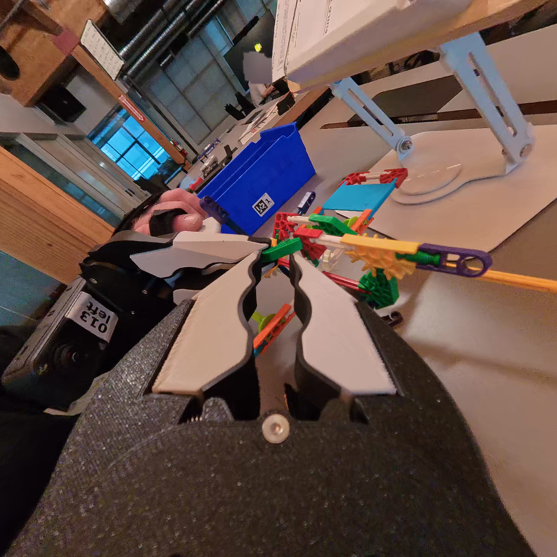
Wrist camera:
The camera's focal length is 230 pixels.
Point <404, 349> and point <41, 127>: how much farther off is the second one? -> 354.7 centimeters
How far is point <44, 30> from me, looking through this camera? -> 329.6 centimeters
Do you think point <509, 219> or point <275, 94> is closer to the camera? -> Point <509, 219>
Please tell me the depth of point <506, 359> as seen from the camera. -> 14.5 centimeters
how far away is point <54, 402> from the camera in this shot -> 14.6 centimeters
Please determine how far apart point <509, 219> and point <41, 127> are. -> 565.4 centimeters
